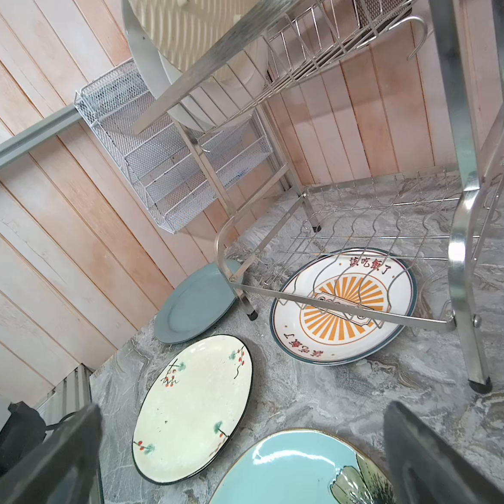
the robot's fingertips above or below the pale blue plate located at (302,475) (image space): Above.
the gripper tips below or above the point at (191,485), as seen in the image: Above.
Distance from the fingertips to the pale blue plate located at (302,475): 0.243m.
